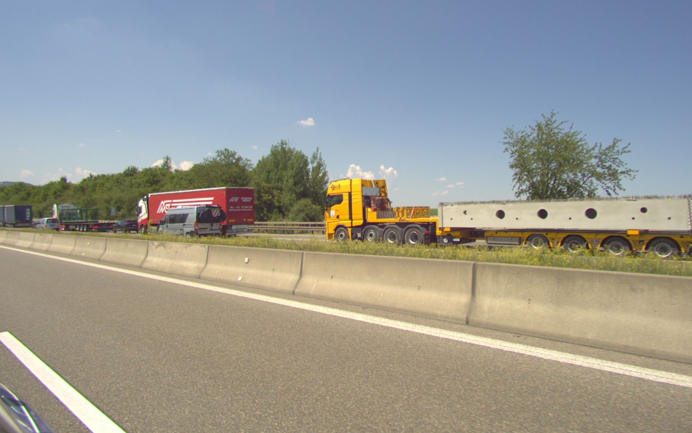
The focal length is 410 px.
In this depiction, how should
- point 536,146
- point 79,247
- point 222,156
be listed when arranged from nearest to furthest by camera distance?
point 79,247 < point 536,146 < point 222,156

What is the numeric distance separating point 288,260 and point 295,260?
25cm

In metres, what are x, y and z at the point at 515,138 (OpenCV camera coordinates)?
(13.09, -5.85, 31.23)

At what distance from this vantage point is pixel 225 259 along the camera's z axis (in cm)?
961

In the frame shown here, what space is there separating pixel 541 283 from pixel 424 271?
163 cm

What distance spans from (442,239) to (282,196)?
1811 inches

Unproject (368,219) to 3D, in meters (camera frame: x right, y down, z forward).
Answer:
(1.26, 0.18, 22.26)

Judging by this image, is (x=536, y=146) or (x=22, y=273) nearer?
(x=22, y=273)

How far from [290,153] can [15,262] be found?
53996 millimetres

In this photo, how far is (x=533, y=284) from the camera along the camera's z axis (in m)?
5.04

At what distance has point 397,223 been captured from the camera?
21.1m

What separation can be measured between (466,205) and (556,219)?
3.87m

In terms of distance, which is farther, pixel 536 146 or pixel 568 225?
pixel 536 146

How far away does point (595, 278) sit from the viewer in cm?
465

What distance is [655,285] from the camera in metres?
4.29

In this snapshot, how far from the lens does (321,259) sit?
7540mm

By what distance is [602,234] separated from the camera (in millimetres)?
14894

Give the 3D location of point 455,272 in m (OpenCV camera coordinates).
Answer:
(1.55, 0.77, 5.77)

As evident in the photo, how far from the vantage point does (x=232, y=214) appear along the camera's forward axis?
2659 centimetres

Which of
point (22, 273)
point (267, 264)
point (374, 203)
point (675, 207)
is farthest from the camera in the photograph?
point (374, 203)

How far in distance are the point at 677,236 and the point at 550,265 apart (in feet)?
39.4

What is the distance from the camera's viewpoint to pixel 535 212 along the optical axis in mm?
16300

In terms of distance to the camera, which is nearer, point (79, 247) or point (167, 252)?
point (167, 252)
